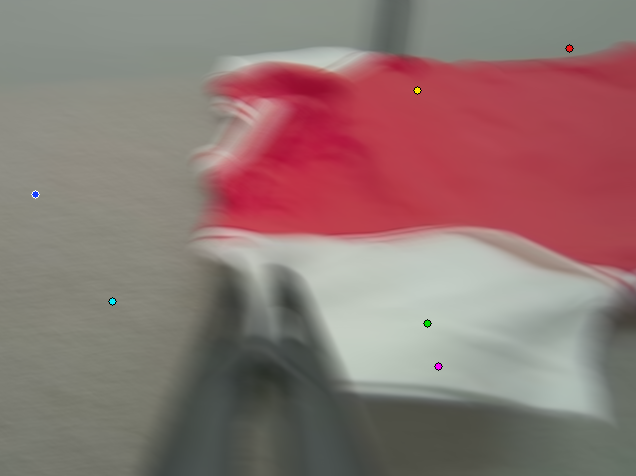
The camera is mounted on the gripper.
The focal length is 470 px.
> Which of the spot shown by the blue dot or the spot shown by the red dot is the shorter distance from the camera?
The spot shown by the blue dot.
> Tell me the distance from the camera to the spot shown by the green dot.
Approx. 147 mm.
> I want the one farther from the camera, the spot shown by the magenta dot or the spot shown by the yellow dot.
The spot shown by the yellow dot.
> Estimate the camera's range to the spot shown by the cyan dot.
Approx. 203 mm.
